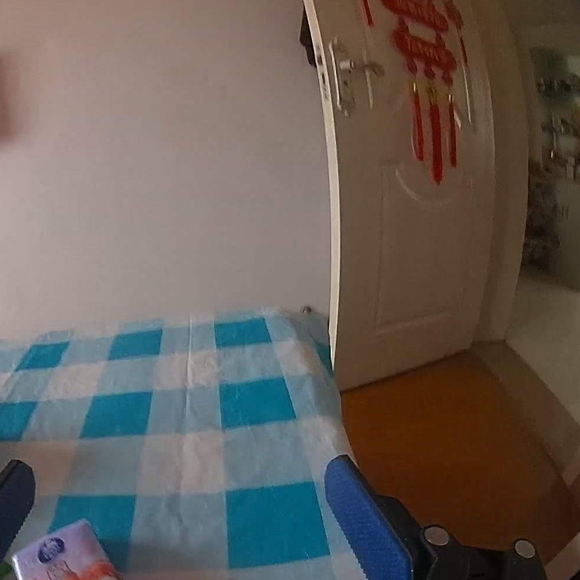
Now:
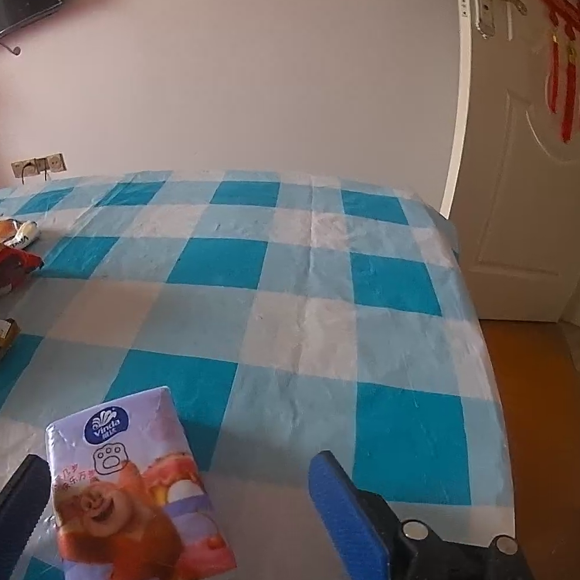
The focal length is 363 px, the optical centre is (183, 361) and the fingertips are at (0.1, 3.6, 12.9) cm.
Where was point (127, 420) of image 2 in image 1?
[64, 545]
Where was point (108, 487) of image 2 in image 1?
out of view
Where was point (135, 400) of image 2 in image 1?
[67, 532]
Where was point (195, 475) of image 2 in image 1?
[114, 573]
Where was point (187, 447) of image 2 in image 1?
[106, 556]
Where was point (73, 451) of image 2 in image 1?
[32, 569]
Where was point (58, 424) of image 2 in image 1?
[20, 554]
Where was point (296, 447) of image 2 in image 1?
[185, 545]
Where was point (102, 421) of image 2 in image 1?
[48, 548]
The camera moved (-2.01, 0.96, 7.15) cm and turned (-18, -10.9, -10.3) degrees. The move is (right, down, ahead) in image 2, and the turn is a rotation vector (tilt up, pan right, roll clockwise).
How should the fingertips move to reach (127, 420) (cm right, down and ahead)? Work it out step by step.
In image 1: (64, 545)
Lens distortion: too large to triangulate
Estimated depth ≈ 12.7 cm
Right of the camera = (x - centre x) * depth / focal length = (127 - 183) * 12.7 / 363 = -2.0 cm
Down from the camera = (y - centre y) * depth / focal length = (420 - 361) * 12.7 / 363 = 2.1 cm
Offset = (right, down, depth) - fingertips = (-2.0, 2.1, 12.7) - (0.1, 3.6, 12.9) = (-2.1, -1.5, -0.2) cm
Between the fingers? maybe
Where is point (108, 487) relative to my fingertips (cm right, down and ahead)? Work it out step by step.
In image 1: out of view, so can't triangulate
Estimated depth ≈ 11.1 cm
Right of the camera ≈ -2.4 cm
Down from the camera ≈ 4.1 cm
Offset = (right, down, depth) - fingertips = (-2.4, 4.1, 11.1) - (0.1, 3.6, 12.9) = (-2.5, 0.5, -1.8) cm
Between the fingers? maybe
